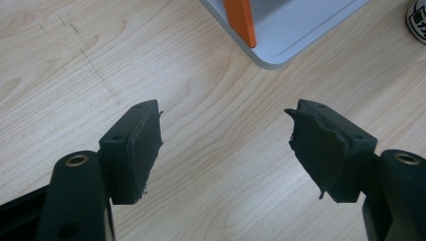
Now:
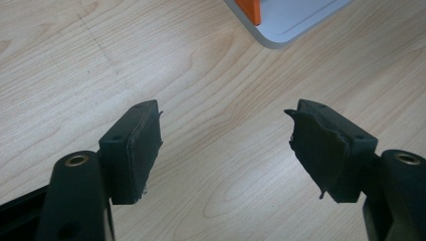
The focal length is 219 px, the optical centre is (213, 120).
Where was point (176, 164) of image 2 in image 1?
[176, 191]
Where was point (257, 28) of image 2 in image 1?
[253, 50]
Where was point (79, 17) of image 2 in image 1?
[82, 51]
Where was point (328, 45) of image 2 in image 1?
[327, 62]
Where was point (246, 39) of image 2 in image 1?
[243, 61]
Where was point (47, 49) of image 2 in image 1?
[53, 84]
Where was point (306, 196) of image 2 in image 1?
[309, 220]
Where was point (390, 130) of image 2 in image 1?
[396, 147]
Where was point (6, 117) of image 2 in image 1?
[17, 152]
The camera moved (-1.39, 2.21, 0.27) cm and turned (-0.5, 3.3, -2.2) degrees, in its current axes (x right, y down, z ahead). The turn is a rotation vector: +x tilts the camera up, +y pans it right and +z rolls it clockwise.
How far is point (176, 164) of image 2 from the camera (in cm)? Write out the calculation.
Match in image 1: (176, 191)
Lens distortion: small
With the camera's turn undone = (176, 191) rotated by (0.5, -3.3, 2.2) degrees = (160, 188)
Shift in y = 188 - 164 = 24 px
Pixels from centre = 188 - 120 = 68 px
Depth = (focal length * move down - pixels from centre * move ahead) / shift = (219 * 2.21 - 68 * 0.27) / 24 = (483.99 - 18.36) / 24 = 465.63 / 24 = 19.4 cm
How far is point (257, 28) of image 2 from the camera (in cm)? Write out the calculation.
Match in image 1: (253, 50)
Lens distortion: small
With the camera's turn undone = (253, 50) rotated by (0.5, -3.3, 2.2) degrees = (243, 50)
Shift in y = 50 - 28 = 22 px
Pixels from centre = 50 - 120 = -70 px
Depth = (focal length * move down - pixels from centre * move ahead) / shift = (219 * 2.21 - (-70) * 0.27) / 22 = (483.99 - (-18.9)) / 22 = 502.89 / 22 = 22.9 cm
